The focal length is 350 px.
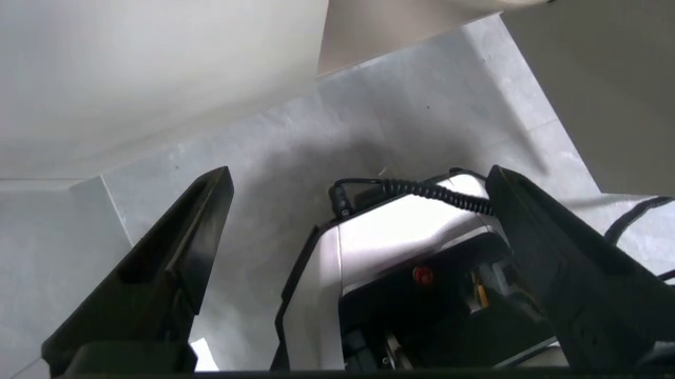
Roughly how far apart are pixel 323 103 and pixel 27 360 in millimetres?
592

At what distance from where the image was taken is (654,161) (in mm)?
551

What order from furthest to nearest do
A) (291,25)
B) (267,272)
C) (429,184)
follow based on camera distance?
1. (267,272)
2. (429,184)
3. (291,25)

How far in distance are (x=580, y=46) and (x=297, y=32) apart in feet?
1.642

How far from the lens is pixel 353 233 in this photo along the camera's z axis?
49.4 centimetres

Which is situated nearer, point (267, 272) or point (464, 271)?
point (464, 271)

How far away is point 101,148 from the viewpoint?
0.404 meters

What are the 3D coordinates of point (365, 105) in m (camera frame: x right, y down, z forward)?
(0.062, -0.184, 0.724)

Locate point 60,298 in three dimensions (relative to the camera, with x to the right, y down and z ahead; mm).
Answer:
(-376, 144, 468)

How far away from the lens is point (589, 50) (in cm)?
54.1

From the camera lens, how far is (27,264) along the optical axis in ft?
1.424

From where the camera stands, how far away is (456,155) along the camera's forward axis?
0.763 m

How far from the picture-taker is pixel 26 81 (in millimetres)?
213

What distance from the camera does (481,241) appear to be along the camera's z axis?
0.533m

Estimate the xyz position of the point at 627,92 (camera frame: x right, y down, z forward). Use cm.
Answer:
(44.8, -15.7, 52.6)

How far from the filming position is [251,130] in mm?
695

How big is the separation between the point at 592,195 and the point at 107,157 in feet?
3.239

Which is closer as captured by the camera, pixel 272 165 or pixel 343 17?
pixel 343 17

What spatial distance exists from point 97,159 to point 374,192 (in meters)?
0.377

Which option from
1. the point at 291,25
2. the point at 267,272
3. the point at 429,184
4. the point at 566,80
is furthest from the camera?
the point at 267,272

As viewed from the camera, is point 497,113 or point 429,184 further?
point 497,113

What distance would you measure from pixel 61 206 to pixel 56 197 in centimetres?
1.6

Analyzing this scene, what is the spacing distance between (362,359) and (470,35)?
2.247 feet
